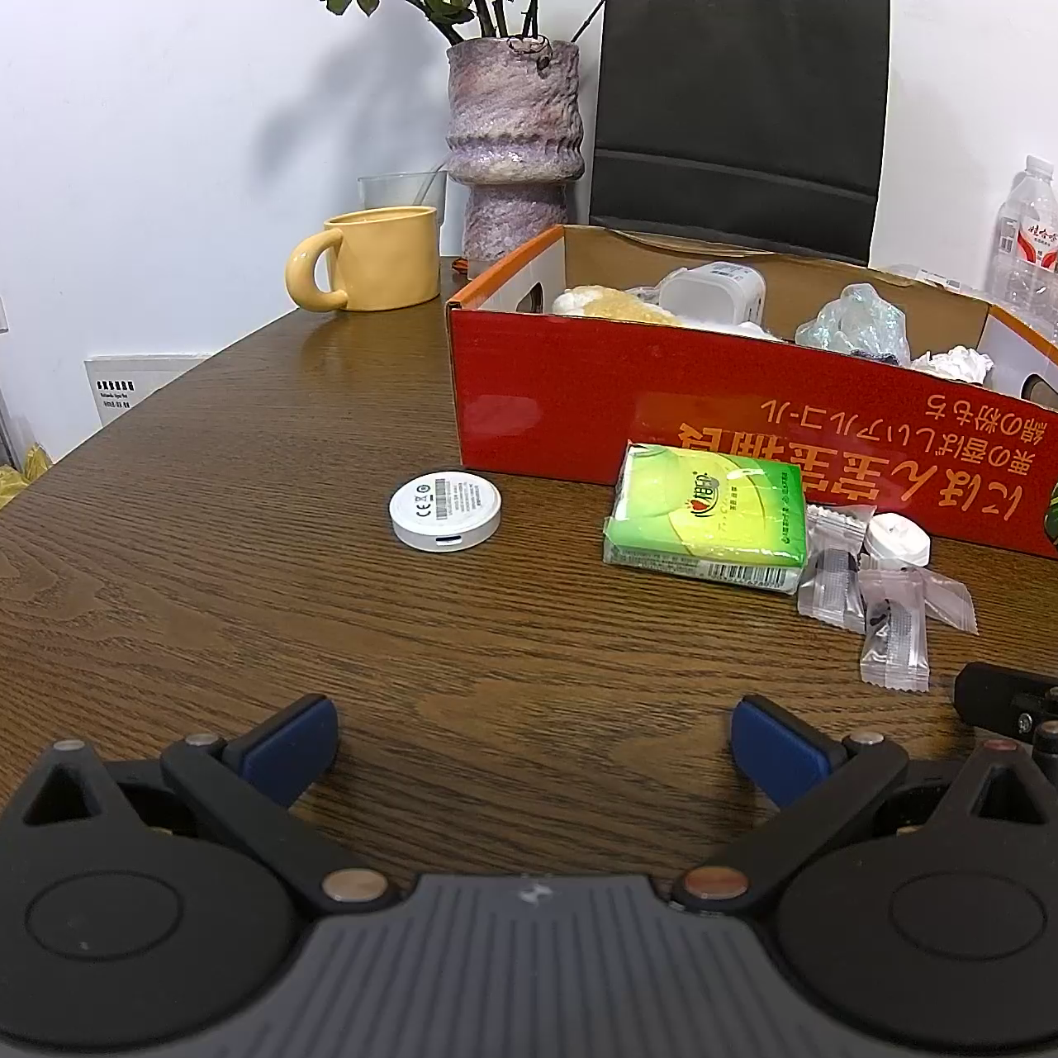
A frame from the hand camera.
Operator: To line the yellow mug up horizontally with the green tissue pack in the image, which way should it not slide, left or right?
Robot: left
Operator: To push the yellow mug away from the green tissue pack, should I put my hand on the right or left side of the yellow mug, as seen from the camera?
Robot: right
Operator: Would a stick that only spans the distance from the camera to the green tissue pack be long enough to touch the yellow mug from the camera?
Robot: no
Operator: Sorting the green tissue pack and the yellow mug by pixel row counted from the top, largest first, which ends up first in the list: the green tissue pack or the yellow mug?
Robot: the green tissue pack
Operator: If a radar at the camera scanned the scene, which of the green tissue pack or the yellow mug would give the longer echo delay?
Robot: the yellow mug
